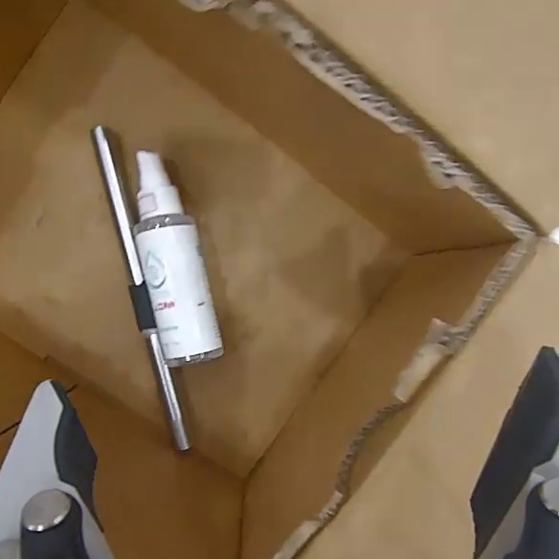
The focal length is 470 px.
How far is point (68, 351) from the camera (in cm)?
33.2
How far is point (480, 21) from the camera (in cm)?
16.7
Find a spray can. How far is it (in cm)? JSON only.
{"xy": [173, 269], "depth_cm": 29.5}
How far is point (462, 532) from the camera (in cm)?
20.2
